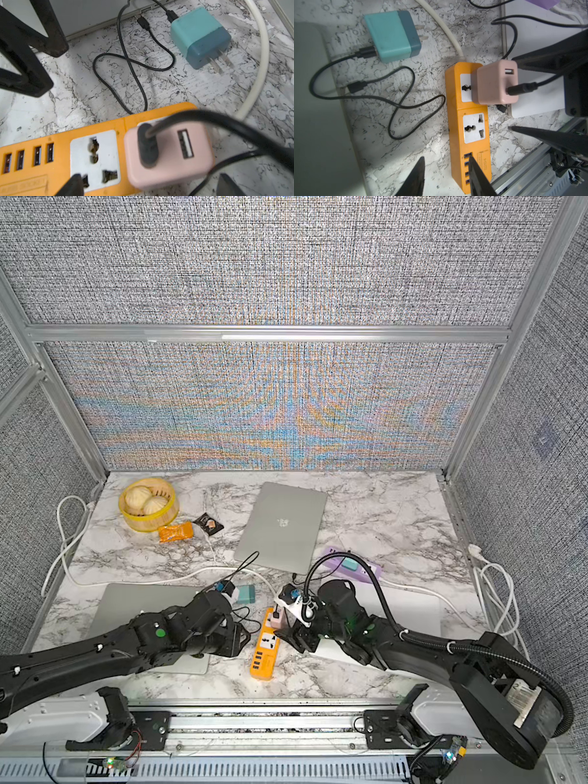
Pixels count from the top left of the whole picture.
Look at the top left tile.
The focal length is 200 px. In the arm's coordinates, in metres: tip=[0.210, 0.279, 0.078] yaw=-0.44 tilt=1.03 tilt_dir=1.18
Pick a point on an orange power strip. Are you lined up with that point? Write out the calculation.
Orange power strip: pixel (58, 148)
Going straight down, the gripper lands at: (152, 187)
Offset right in the image ≈ -0.071 m
Offset up in the image ≈ 0.027 m
Image right, in the arm's axes = (cos(yaw), sin(yaw)) = (cos(-0.44), sin(-0.44)) = (0.905, -0.426)
Image up, in the arm's axes = (-sin(yaw), cos(yaw)) = (0.426, 0.905)
Move = offset right × image right + offset up × image up = -0.071 × (0.905, -0.426) + 0.027 × (0.426, 0.905) = (-0.053, 0.055) m
New position = tip + move = (0.210, 0.279) + (-0.053, 0.055) = (0.157, 0.334) m
Distance to move = √((-0.053)² + 0.055²) = 0.076 m
Lined up (within 0.02 m)? 0.076 ≥ 0.02, so no
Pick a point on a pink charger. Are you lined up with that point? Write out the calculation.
Pink charger: pixel (168, 157)
Going straight down, the gripper lands at: (152, 187)
Offset right in the image ≈ 0.009 m
Offset up in the image ≈ 0.012 m
Image right, in the arm's axes = (cos(yaw), sin(yaw)) = (cos(-0.44), sin(-0.44)) = (0.905, -0.426)
Image up, in the arm's axes = (-sin(yaw), cos(yaw)) = (0.426, 0.905)
Move = offset right × image right + offset up × image up = 0.009 × (0.905, -0.426) + 0.012 × (0.426, 0.905) = (0.013, 0.007) m
New position = tip + move = (0.210, 0.279) + (0.013, 0.007) = (0.223, 0.286) m
Distance to move = √(0.013² + 0.007²) = 0.015 m
Lined up (within 0.02 m)? 0.015 < 0.02, so yes
